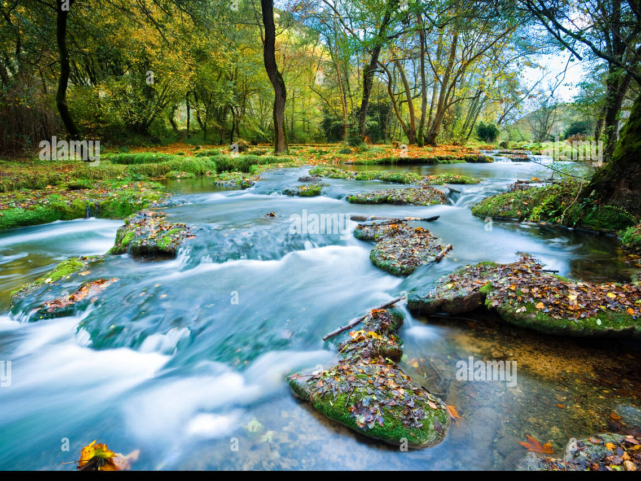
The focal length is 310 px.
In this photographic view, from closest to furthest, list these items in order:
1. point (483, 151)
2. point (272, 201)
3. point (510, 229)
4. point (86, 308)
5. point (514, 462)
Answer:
point (514, 462)
point (86, 308)
point (510, 229)
point (272, 201)
point (483, 151)

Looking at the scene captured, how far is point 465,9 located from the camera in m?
7.30

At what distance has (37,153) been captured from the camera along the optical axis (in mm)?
13976

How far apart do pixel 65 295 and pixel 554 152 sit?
54.2 ft

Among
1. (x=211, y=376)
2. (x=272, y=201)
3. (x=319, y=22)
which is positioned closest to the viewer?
(x=211, y=376)

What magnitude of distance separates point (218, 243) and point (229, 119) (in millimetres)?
30872

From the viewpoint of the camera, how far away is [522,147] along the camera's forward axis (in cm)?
3484

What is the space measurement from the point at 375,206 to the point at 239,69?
75.3 feet

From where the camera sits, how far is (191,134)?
31.2 m

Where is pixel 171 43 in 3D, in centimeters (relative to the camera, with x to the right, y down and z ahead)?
(-841, -1106, 1797)

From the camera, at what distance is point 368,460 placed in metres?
2.36

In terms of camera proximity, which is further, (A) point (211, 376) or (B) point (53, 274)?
(B) point (53, 274)

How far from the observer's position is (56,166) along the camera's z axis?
12195 millimetres

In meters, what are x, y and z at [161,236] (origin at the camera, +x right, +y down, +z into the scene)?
(-3.29, -0.07, 6.47)

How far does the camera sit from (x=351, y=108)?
31.6 m

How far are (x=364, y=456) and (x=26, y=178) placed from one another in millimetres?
12901

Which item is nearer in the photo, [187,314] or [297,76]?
[187,314]

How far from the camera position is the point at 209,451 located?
253 cm

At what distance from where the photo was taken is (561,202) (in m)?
7.78

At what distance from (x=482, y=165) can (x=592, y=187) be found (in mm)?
14452

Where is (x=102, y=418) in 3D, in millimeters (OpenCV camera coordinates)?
(-2116, 1724, 2965)

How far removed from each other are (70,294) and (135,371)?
1.93 m

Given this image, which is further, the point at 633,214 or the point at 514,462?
the point at 633,214
